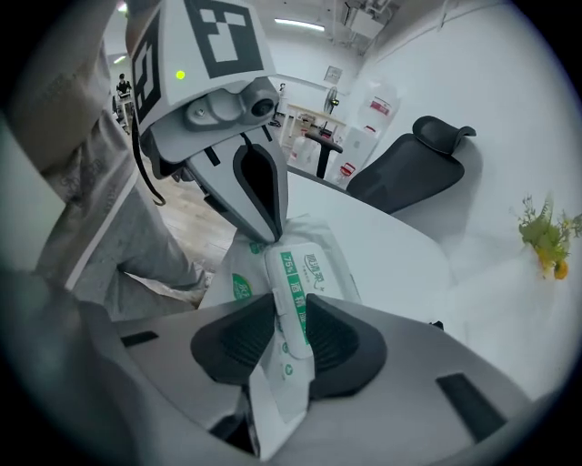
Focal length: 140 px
Q1. whether point (341, 169) is farther from the viewer than point (236, 201)
Reply YES or NO.
A1. YES

Q2. Along the viewing direction, how far away is point (284, 298) in centimetres?
A2. roughly 11.1 centimeters

Q3. What's farther from the viewpoint: point (228, 128) or point (233, 220)?
A3. point (233, 220)

Q4. Which of point (321, 216) or point (287, 231) is the shorter distance from the camera?
A4. point (287, 231)

